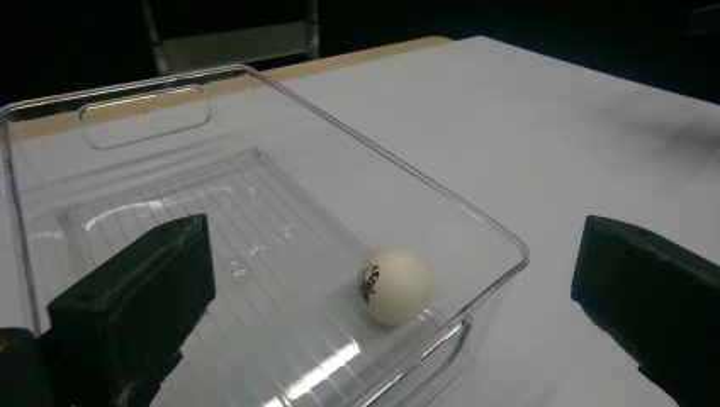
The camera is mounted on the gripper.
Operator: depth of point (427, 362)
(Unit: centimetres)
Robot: Maybe 15.0 centimetres.
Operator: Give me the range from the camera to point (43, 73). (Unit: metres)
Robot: 1.105 metres.
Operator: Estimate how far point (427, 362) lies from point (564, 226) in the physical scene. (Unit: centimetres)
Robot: 19.5 centimetres or so.
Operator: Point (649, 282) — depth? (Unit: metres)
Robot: I'd say 0.071 metres.
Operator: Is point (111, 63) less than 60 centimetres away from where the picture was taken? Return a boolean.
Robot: false
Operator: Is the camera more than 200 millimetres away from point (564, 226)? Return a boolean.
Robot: true
